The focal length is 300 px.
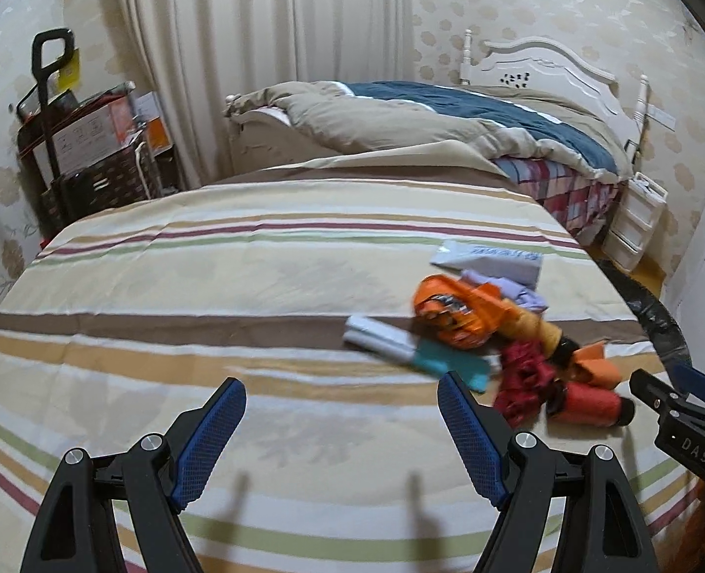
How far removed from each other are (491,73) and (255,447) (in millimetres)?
2794

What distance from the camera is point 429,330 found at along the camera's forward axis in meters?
0.196

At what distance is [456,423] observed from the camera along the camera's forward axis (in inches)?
3.68

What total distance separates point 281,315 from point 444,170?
0.319m

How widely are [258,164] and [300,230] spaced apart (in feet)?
4.016

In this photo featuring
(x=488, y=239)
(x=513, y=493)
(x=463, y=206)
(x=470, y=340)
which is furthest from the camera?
(x=463, y=206)

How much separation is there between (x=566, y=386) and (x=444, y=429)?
0.078 meters

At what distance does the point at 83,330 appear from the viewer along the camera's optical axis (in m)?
0.186

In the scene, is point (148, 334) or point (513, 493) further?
point (148, 334)

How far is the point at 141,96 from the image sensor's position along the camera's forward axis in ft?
3.486

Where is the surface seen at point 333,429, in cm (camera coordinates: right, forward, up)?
(-1.0, 14.6, -7.5)

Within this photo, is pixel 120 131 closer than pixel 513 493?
No

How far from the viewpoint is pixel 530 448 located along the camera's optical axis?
0.065 meters

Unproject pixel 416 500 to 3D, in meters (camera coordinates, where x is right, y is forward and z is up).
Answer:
(0.032, 0.117, -0.102)

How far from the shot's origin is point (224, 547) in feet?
0.304

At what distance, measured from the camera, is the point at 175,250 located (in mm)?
270

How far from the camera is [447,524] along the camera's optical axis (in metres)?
0.106

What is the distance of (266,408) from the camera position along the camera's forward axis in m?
0.154

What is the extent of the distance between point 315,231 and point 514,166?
53.1 cm

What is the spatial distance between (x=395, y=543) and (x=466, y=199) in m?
0.357

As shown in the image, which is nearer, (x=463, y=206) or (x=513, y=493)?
(x=513, y=493)

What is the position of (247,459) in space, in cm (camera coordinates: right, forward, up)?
(-5.3, 13.0, -8.8)

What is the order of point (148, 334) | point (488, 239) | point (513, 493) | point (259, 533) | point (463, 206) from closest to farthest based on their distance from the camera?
point (513, 493) → point (259, 533) → point (148, 334) → point (488, 239) → point (463, 206)
